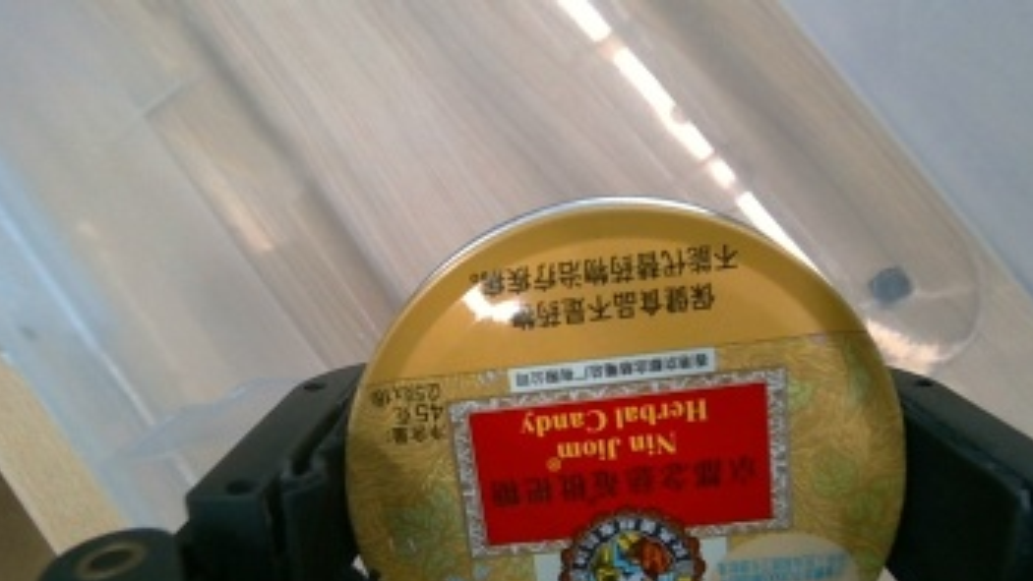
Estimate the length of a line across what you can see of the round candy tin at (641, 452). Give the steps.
Physical size ≈ 6.5 cm
Edges: (349, 452), (901, 452)
Size in pixels = 901 - 349 = 552 px
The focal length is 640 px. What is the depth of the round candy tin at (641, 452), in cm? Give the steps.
Depth = focal length * physical size / size in pixels = 640 * 6.5 / 552 = 7.5 cm
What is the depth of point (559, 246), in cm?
7.1
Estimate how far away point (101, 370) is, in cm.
19.8
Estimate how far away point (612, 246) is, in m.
0.071
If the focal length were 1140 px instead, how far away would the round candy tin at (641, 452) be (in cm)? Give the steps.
Depth = focal length * physical size / size in pixels = 1140 * 6.5 / 552 = 13.4 cm
